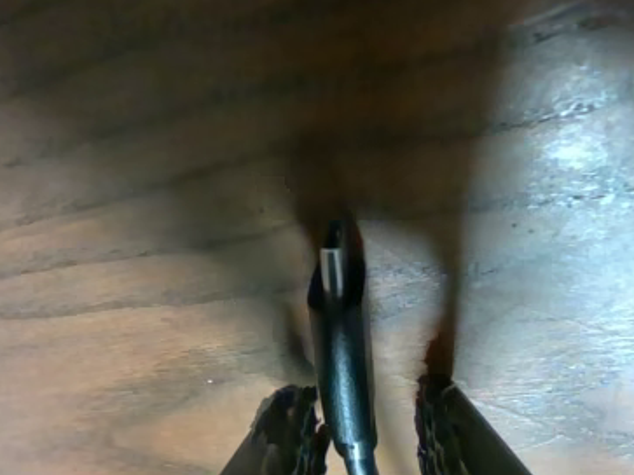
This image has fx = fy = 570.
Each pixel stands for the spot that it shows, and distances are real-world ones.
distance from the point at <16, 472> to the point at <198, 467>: 49 mm
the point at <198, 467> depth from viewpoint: 127 mm
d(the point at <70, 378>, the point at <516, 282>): 79 mm
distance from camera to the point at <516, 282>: 73 mm
